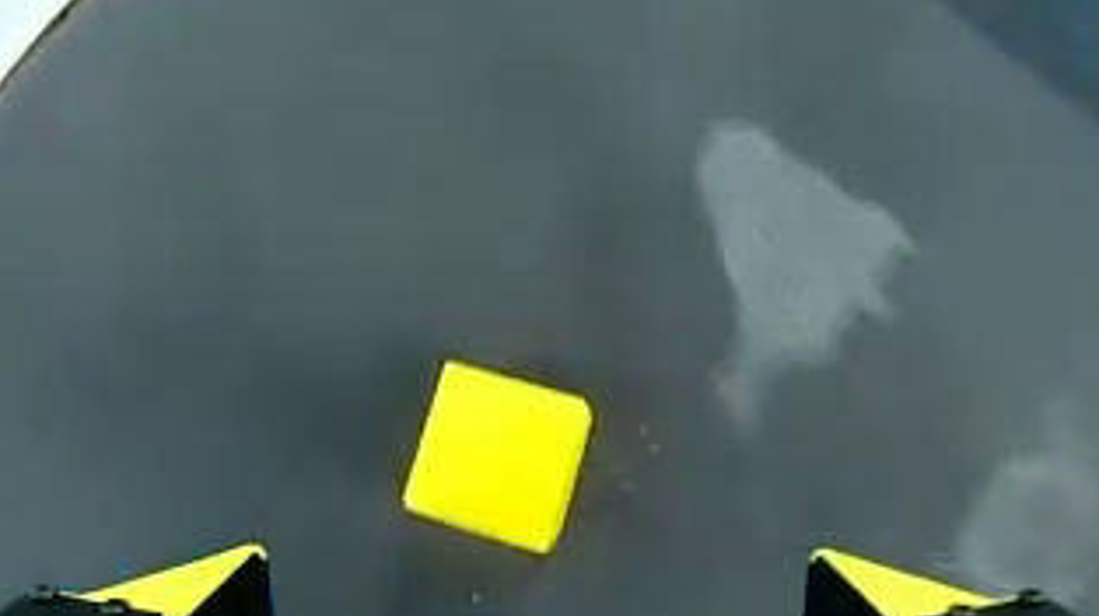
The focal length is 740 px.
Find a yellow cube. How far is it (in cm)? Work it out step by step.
Location: (505, 442)
Endpoints: (421, 434), (575, 480)
Apparent size = sqrt((575 - 421)^2 + (480 - 434)^2) = 161 px
Real size: about 3.2 cm
Depth = focal length * real size / apparent size = 740 * 3.2 / 161 = 14.7 cm
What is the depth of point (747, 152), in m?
0.186
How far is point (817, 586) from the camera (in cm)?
10.2
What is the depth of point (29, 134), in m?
0.217
